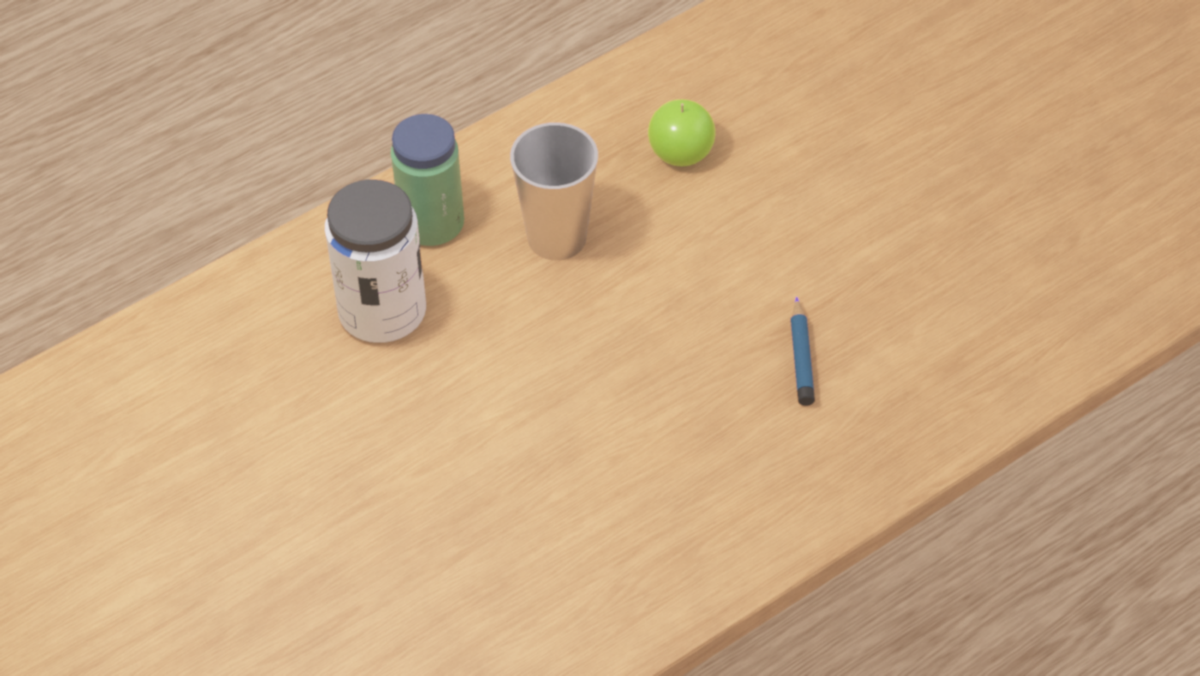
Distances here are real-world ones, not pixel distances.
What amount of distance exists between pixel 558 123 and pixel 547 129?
12mm

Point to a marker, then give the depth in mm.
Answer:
[801, 356], 2185 mm

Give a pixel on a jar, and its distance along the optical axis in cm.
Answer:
[429,175], 219.9 cm

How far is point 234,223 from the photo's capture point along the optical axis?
3177mm

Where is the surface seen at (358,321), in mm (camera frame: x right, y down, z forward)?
(-213, -15, 2191)

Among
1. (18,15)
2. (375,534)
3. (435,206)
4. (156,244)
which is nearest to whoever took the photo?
(375,534)

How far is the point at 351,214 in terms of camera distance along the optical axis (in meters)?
2.12

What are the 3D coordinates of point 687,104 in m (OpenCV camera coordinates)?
(0.082, -0.217, 2.311)

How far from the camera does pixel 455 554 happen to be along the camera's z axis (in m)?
2.08

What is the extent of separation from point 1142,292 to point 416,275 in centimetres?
65.5

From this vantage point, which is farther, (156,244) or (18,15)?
(18,15)

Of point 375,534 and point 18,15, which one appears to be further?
point 18,15

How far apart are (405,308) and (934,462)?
0.48 m

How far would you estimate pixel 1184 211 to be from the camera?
230.0cm

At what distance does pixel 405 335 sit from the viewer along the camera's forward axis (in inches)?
87.16

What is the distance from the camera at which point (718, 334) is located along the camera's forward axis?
2.22m

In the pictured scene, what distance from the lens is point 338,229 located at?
2.11m

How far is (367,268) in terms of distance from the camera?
2127 mm

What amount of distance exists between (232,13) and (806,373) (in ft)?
4.87
